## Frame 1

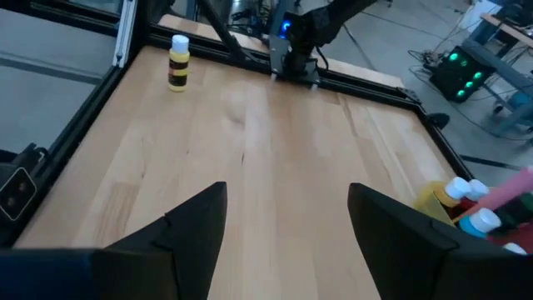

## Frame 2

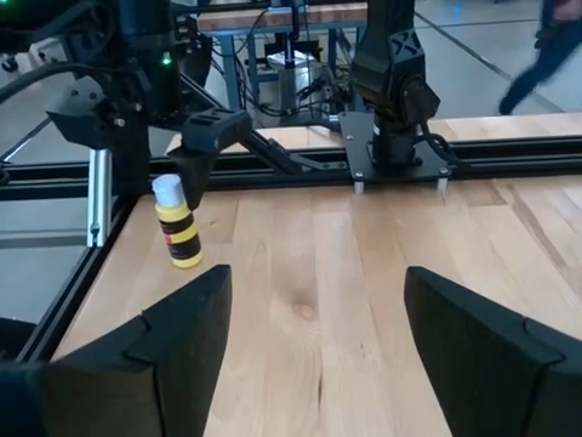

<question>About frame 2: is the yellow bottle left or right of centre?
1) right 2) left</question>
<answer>2</answer>
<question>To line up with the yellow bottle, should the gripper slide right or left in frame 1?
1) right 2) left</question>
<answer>2</answer>
